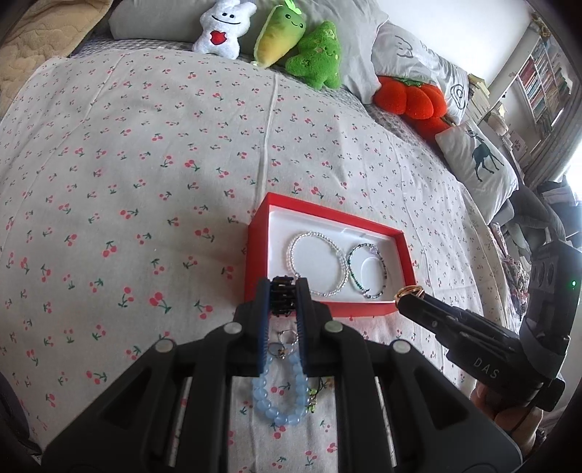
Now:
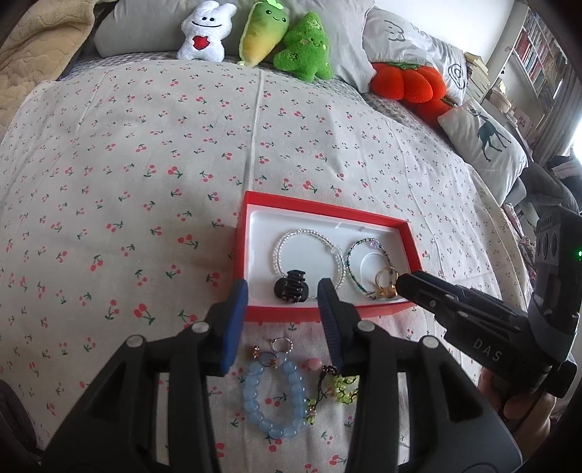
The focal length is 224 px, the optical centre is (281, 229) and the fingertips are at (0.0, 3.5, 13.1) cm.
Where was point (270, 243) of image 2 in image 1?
[284, 242]
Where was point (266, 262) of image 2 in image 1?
[280, 259]
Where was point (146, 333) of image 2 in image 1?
[161, 321]
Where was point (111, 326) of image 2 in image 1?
[125, 314]
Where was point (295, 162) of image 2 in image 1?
[304, 167]
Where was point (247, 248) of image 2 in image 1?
[268, 245]
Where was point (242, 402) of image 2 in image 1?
[250, 390]
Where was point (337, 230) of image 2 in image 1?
[341, 234]
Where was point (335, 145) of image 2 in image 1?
[340, 154]
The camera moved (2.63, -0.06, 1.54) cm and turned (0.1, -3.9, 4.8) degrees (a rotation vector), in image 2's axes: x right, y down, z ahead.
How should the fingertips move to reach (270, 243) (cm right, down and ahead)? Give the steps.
In image 1: (284, 242)
Lens distortion: small
Without the rotation = (284, 242) rotated by (-0.1, 3.9, -4.8) degrees = (300, 241)
Disparity in x = 300 − 270 = 30 px
Pixels from centre = 300 − 281 = 19 px
Depth = (focal length × move right − pixels from centre × move ahead) / disparity = (224 × 2.63 − 19 × 1.54) / 30 = (589.12 − 29.26) / 30 = 559.86 / 30 = 18.7 cm
Right of the camera = (x − centre x) × depth / focal length = (270 − 281) × 18.7 / 224 = -0.9 cm
Down from the camera = (y − centre y) × depth / focal length = (243 − 229) × 18.7 / 224 = 1.2 cm
From the fingertips = (right, down, depth) − fingertips = (-0.9, 1.2, 18.7) − (0.0, 3.5, 13.1) = (-0.9, -2.3, 5.6) cm
Would the fingertips close on that exact spot? no
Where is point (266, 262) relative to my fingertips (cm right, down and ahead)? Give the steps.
In image 1: (280, 259)
Lens distortion: small
Without the rotation = (280, 259) rotated by (-0.1, 3.9, -4.8) degrees = (298, 259)
Disparity in x = 298 − 266 = 32 px
Pixels from centre = 298 − 281 = 17 px
Depth = (focal length × move right − pixels from centre × move ahead) / disparity = (224 × 2.63 − 17 × 1.54) / 32 = (589.12 − 26.18) / 32 = 562.94 / 32 = 17.6 cm
Right of the camera = (x − centre x) × depth / focal length = (266 − 281) × 17.6 / 224 = -1.2 cm
Down from the camera = (y − centre y) × depth / focal length = (262 − 229) × 17.6 / 224 = 2.6 cm
From the fingertips = (right, down, depth) − fingertips = (-1.2, 2.6, 17.6) − (0.0, 3.5, 13.1) = (-1.2, -0.9, 4.5) cm
Would the fingertips close on that exact spot? no
